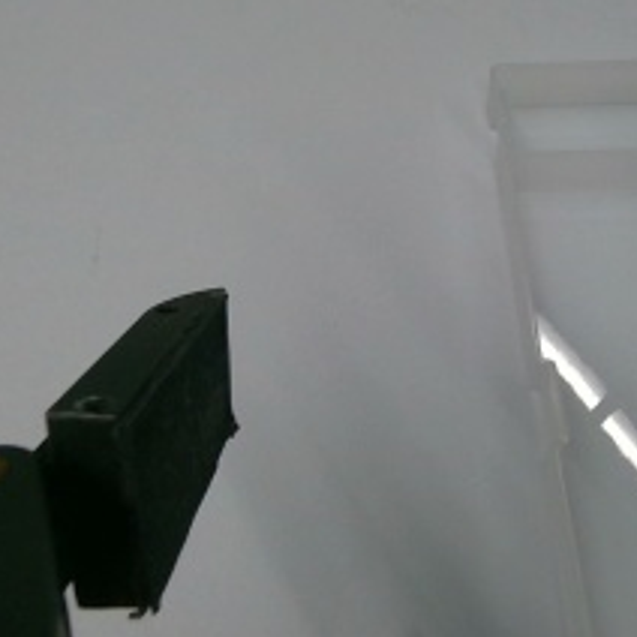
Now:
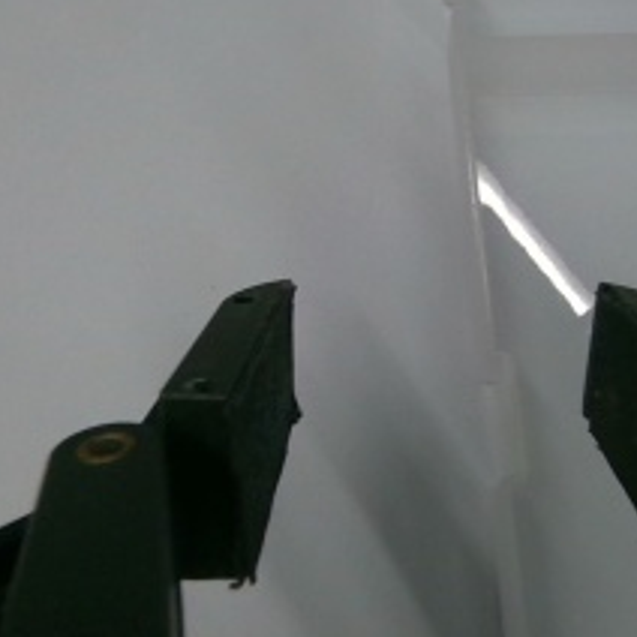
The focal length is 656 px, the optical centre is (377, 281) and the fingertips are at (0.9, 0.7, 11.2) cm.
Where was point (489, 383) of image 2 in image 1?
[537, 389]
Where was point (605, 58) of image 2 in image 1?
[608, 166]
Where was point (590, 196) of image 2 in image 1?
[601, 265]
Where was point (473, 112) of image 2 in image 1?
[515, 202]
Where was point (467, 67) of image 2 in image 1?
[509, 172]
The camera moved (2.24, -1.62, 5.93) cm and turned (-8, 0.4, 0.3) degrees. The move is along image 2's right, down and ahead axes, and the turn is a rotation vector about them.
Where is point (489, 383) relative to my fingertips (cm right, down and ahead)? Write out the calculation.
Same point in image 1: (537, 389)
Lens distortion: small
Corrected for the turn = (537, 389) rotated by (8, -0.4, -0.3) degrees = (530, 296)
Shift in y = 296 - 383 = -87 px
Pixels from centre = 296 - 281 = 15 px
Depth = (focal length · move down - pixels from centre · move ahead) / shift = (656 · (-1.62) - 15 · 5.93) / (-87) = (-1062.72 - 88.95) / (-87) = -1151.67 / (-87) = 13.2 cm
Right of the camera = (x - centre x) · depth / focal length = (489 - 377) · 13.2 / 656 = 2.3 cm
Down from the camera = (y - centre y) · depth / focal length = (383 - 281) · 13.2 / 656 = 2.1 cm
From the fingertips = (right, down, depth) - fingertips = (2.3, 2.1, 13.2) - (0.9, 0.7, 11.2) = (1.4, 1.4, 2.0) cm
Would closing now pinch that exact spot? no
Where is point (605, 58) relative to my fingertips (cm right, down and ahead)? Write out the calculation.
Same point in image 1: (608, 166)
Lens distortion: small, but the shift is too small to rely on once the turn is undone
Estimated depth ≈ 17.3 cm
Right of the camera = (x - centre x) · depth / focal length = (605 - 377) · 17.3 / 656 = 6.0 cm
Down from the camera = (y - centre y) · depth / focal length = (58 - 281) · 17.3 / 656 = -5.9 cm
From the fingertips = (right, down, depth) - fingertips = (6.0, -5.9, 17.3) - (0.9, 0.7, 11.2) = (5.1, -6.6, 6.1) cm
Would closing now pinch that exact spot? no
